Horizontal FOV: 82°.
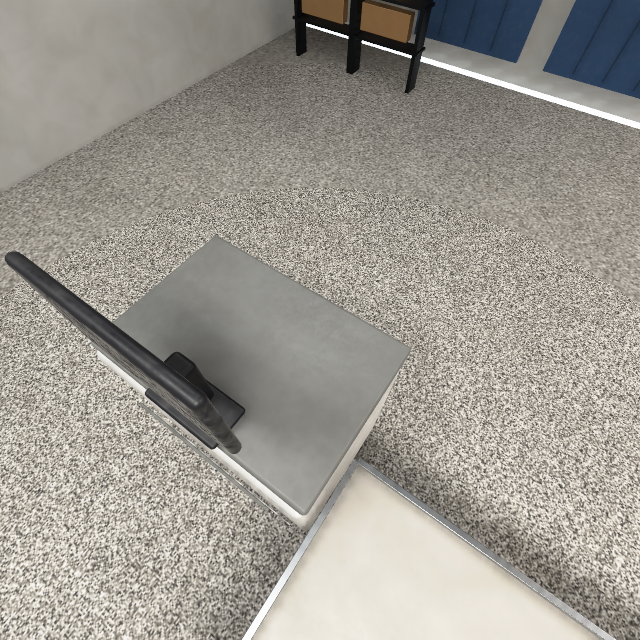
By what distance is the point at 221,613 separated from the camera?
2.007 m

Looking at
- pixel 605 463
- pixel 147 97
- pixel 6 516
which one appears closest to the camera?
pixel 6 516

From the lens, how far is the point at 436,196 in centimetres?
384.5

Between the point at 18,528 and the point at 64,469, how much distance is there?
37.0 centimetres

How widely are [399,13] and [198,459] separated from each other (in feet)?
17.439

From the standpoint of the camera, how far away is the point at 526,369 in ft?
9.178

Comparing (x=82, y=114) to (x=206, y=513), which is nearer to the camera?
(x=206, y=513)

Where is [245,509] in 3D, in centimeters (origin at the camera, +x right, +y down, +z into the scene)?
(-46.6, 118.5, 227.7)

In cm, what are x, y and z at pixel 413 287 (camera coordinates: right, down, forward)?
(82.3, -28.6, 320.6)

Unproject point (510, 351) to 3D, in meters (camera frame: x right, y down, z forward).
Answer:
(1.506, 0.249, 2.879)

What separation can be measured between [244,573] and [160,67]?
17.881ft

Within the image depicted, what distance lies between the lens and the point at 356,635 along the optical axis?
4.378 ft

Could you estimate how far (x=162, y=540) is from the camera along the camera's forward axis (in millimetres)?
2186

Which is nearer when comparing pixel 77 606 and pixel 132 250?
pixel 77 606

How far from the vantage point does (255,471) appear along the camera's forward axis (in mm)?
1247

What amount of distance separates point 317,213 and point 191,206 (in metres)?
1.296

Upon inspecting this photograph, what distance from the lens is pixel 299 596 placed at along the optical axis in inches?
54.86

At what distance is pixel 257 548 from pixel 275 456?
1277 mm

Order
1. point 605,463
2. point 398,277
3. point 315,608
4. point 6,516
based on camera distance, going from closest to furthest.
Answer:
point 315,608 < point 6,516 < point 605,463 < point 398,277

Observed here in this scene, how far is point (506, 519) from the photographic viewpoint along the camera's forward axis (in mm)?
2259

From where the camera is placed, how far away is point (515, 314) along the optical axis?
3.064 meters

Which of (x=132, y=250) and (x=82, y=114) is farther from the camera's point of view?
(x=82, y=114)

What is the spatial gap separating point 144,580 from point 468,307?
2.953 metres
